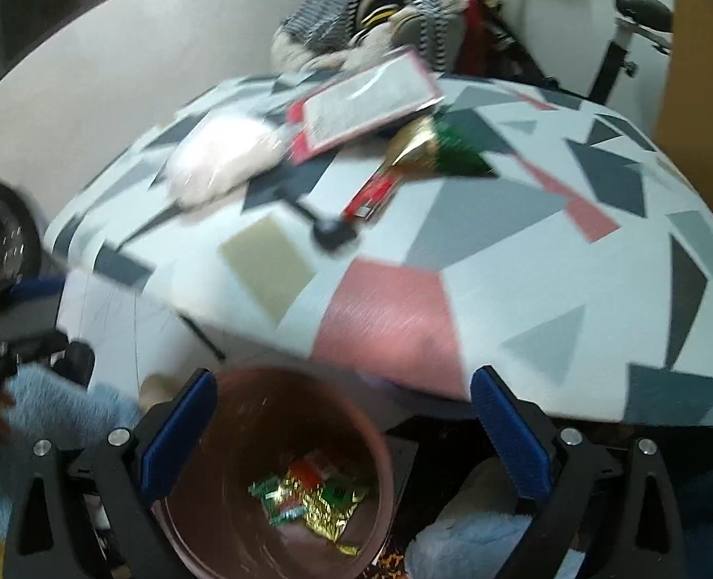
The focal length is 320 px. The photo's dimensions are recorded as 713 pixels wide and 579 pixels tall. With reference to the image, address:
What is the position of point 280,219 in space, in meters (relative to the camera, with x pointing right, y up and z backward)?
(-0.058, 0.053, -0.232)

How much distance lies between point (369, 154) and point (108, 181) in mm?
421

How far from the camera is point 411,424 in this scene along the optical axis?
0.536m

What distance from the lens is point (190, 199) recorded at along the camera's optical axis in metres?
0.244

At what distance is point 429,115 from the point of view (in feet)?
0.816

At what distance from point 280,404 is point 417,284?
0.274 m

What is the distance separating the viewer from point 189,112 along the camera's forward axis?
19.73 inches

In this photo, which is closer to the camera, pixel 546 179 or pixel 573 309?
pixel 573 309

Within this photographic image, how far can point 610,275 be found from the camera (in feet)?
0.536

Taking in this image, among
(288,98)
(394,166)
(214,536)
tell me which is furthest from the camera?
(288,98)

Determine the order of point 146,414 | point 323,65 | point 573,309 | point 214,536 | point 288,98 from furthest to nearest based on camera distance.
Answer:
point 323,65 → point 288,98 → point 214,536 → point 573,309 → point 146,414

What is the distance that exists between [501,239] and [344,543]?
480mm

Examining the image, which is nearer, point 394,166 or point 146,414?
point 146,414

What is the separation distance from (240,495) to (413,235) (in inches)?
18.06

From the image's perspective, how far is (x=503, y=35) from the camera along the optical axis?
0.753 metres

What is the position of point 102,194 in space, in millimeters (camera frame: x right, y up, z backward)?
(-374, 140, -340)

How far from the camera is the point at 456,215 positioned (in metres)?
0.213

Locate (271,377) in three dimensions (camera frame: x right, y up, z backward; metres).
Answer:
(-0.089, -0.093, -0.318)

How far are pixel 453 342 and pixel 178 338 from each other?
0.824 metres

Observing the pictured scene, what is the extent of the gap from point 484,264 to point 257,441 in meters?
0.403

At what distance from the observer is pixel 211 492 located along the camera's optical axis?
0.333 meters

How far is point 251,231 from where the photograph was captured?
0.746ft

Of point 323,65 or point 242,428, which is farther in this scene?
point 323,65
